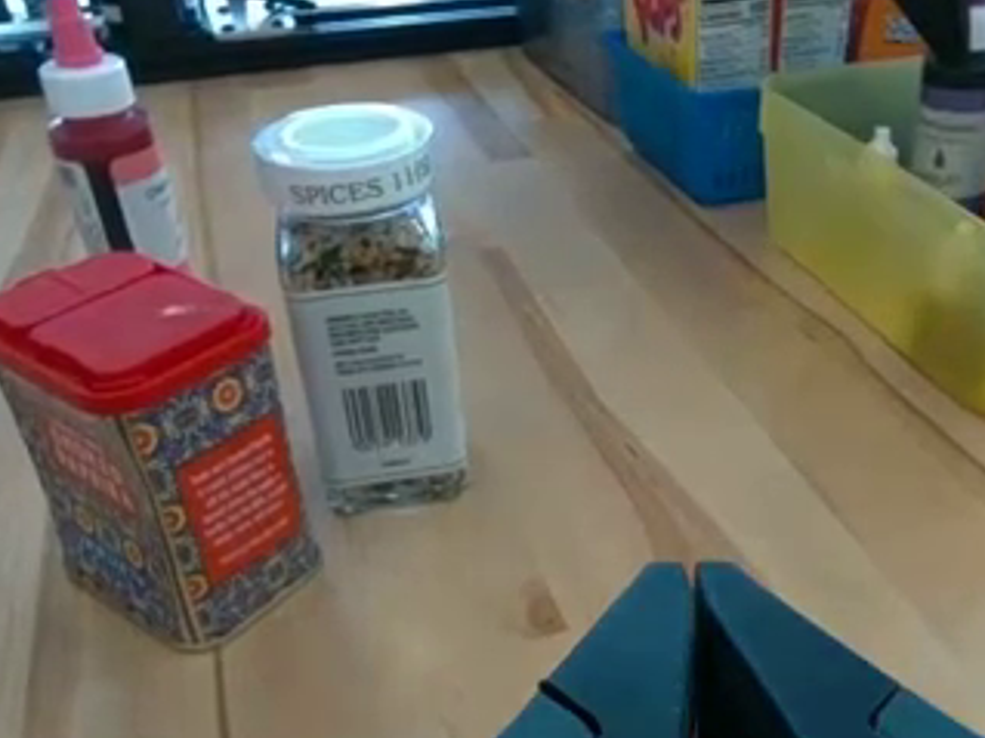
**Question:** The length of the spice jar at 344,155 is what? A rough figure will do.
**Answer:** Around 11 centimeters.

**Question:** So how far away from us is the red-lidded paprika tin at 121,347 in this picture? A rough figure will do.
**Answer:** Around 22 centimeters.

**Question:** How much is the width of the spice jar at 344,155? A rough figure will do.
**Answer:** Around 4 centimeters.

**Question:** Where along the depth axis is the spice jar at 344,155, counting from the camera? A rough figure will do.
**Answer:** Around 24 centimeters.

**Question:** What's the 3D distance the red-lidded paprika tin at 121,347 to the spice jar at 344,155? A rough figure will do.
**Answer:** Around 7 centimeters.

